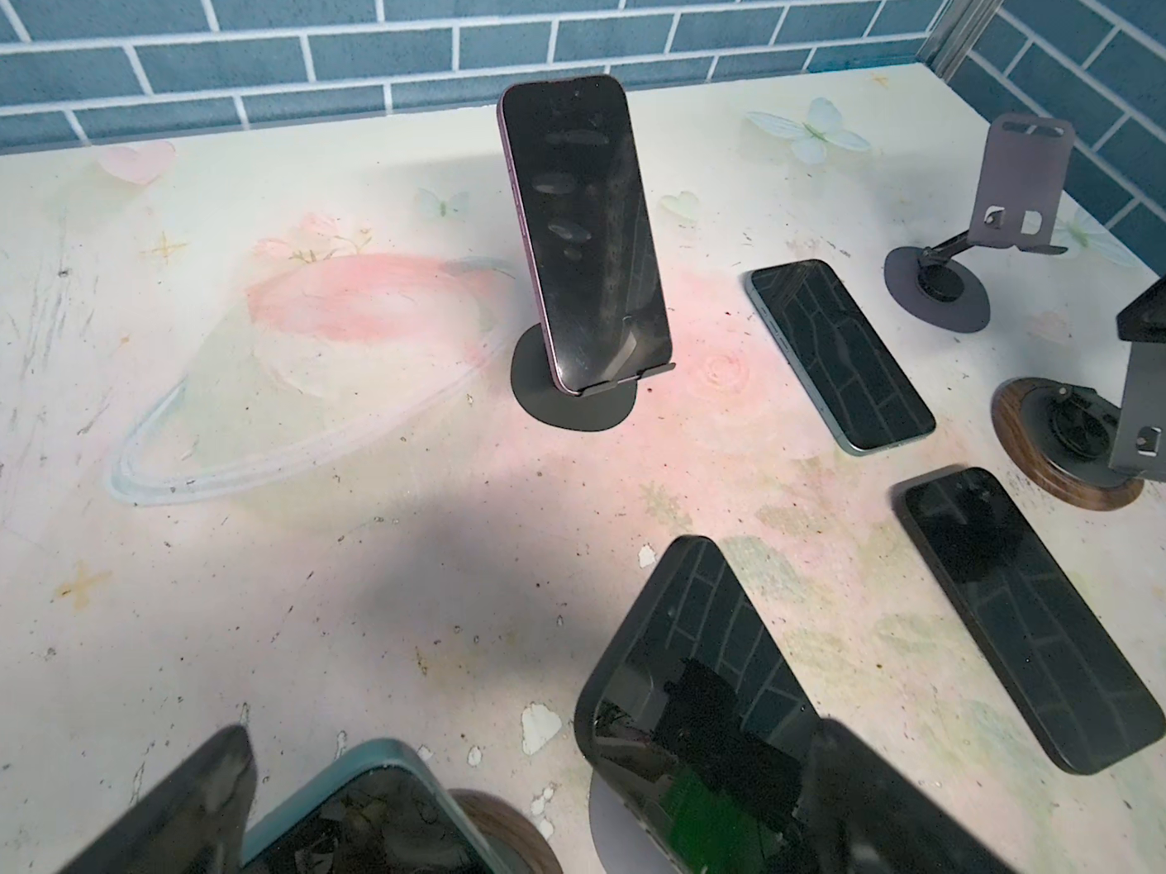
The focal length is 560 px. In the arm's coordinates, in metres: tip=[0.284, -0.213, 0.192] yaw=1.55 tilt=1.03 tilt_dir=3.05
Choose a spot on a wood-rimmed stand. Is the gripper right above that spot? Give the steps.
Wood-rimmed stand: at (494, 814)
Where the gripper would land: (467, 783)
Error right in the picture ≈ 0.012 m
Error up in the picture ≈ -0.011 m
Picture right, in the arm's axes = (cos(yaw), sin(yaw)) = (cos(1.55), sin(1.55)) = (0.021, 1.000)
Picture up, in the arm's axes = (-sin(yaw), cos(yaw)) = (-1.000, 0.021)
Move = error right × picture right + error up × picture up = 0.012 × (0.021, 1.000) + (-0.011) × (-1.000, 0.021) = (0.011, 0.012) m
New position = tip + move = (0.284, -0.213) + (0.011, 0.012) = (0.295, -0.201) m
Distance to move = √(0.011² + 0.012²) = 0.016 m
Lined up (within 0.02 m)? 0.016 < 0.02, so yes
